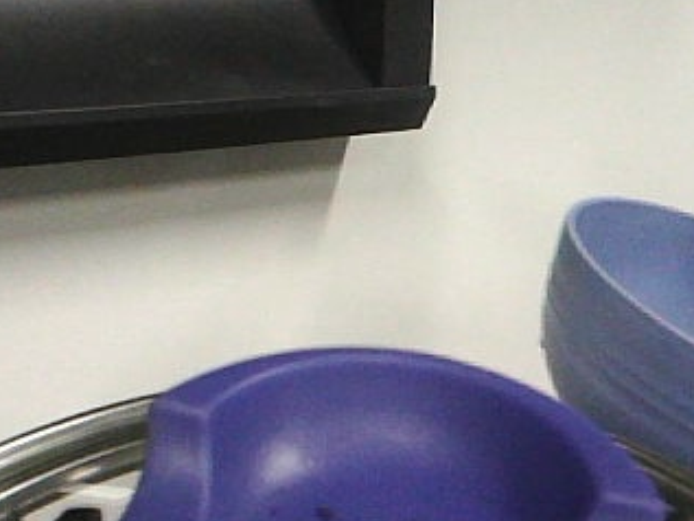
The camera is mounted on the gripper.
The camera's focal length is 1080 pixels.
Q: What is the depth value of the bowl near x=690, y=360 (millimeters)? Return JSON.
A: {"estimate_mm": 319}
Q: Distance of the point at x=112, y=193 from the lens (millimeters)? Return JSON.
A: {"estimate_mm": 544}
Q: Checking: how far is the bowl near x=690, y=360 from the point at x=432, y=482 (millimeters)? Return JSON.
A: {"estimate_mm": 223}
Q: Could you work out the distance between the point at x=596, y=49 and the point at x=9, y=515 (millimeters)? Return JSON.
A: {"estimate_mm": 664}
